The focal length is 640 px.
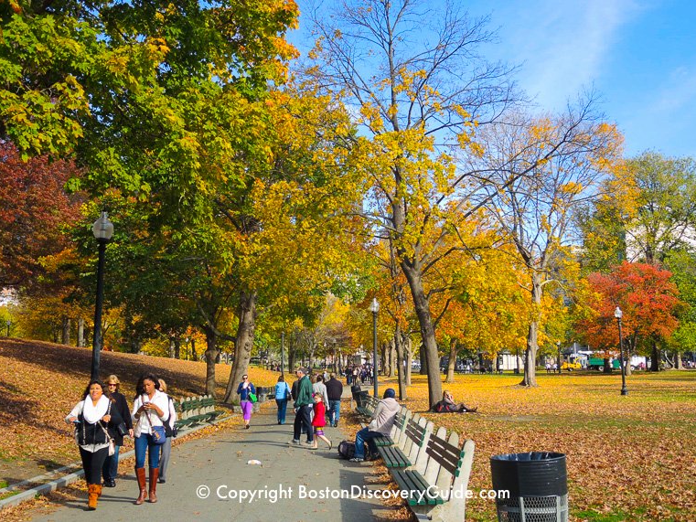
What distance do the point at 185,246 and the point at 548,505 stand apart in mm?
12022

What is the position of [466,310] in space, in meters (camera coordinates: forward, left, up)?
(24.51, -4.53, -1.88)

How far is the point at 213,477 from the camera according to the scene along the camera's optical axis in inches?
427

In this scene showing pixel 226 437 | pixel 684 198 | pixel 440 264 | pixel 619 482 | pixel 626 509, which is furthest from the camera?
pixel 684 198

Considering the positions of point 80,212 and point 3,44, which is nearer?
point 3,44

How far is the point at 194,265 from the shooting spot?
27150mm

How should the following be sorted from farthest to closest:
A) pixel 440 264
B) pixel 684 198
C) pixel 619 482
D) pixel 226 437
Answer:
pixel 684 198 → pixel 440 264 → pixel 226 437 → pixel 619 482

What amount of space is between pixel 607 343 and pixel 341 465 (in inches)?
2204

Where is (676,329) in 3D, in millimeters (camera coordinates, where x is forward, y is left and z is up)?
(60238, -30855, -6447)

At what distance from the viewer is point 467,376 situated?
76.5 metres

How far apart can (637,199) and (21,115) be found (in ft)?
173

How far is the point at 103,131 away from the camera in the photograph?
41.9 feet

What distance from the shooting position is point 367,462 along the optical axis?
1308 centimetres

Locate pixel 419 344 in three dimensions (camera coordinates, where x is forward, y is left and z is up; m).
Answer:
(68.06, -7.55, -8.81)

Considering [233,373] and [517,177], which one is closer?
[517,177]

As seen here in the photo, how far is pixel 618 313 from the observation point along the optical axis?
107 feet

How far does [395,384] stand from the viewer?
170ft

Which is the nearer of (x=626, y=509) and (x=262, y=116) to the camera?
(x=626, y=509)

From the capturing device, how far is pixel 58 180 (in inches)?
1397

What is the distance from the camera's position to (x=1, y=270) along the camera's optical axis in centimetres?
3444

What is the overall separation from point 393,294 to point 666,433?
17.2 meters

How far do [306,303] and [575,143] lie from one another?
49.6 ft

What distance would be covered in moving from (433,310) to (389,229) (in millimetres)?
16379
